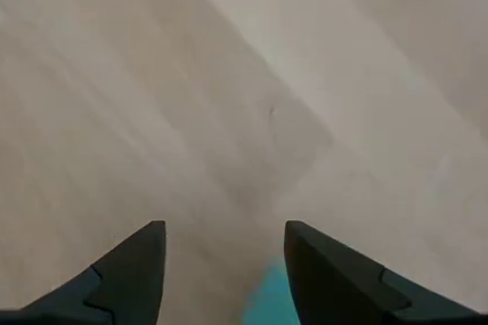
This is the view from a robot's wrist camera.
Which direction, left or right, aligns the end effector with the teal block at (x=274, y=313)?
That's right.

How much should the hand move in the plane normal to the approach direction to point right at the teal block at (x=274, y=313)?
You'd move 23 millimetres right and 48 millimetres down.

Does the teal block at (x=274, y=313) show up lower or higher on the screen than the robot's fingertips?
The teal block at (x=274, y=313) is lower in the photo.

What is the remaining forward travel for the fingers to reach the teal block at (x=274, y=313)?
21 millimetres along the approach axis.

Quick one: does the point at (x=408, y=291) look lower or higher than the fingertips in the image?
The point at (x=408, y=291) is lower in the image.

